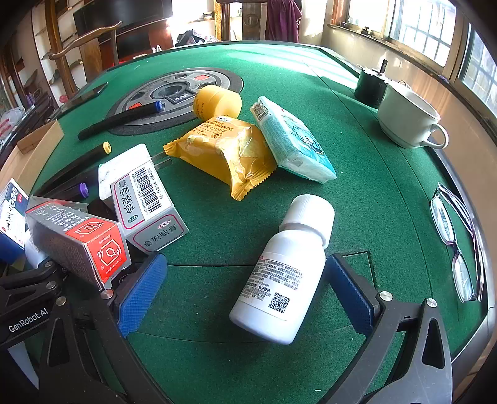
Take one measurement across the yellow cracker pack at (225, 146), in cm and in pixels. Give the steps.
Physical size ≈ 5.1 cm
Edge pixels: (208, 174), (243, 121)
Apparent size = √((243 - 208)² + (174 - 121)²) = 64 px
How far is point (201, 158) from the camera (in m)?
0.138
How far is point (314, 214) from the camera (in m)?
0.099
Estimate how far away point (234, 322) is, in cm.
7.5
